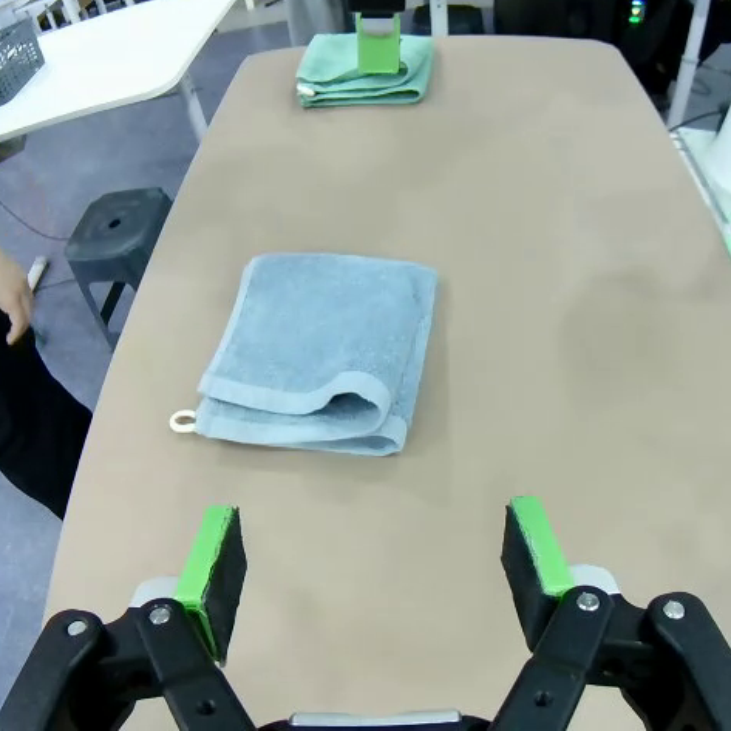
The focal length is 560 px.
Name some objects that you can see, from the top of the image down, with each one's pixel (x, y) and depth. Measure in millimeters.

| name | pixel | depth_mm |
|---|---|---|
| green towel | [328, 74] | 675 |
| gray plastic stool | [115, 238] | 1297 |
| blue towel | [317, 351] | 452 |

